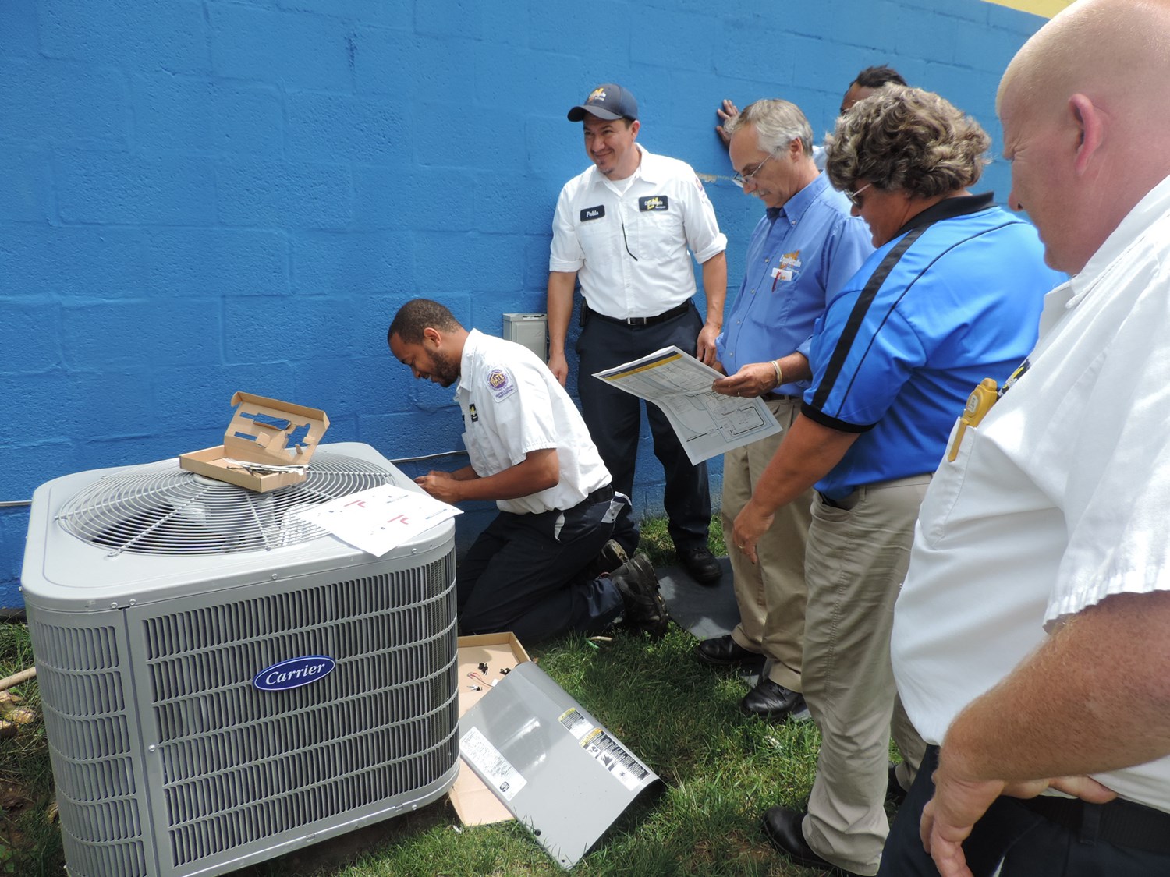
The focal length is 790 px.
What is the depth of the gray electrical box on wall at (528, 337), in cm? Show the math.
Endpoints: (541, 312), (541, 360)
Real size ≈ 22.5 cm
Apparent size = 360 − 312 = 48 px
Distance from the camera = focal length × real size / apparent size = 790 × 22.5 / 48 = 370.3 cm
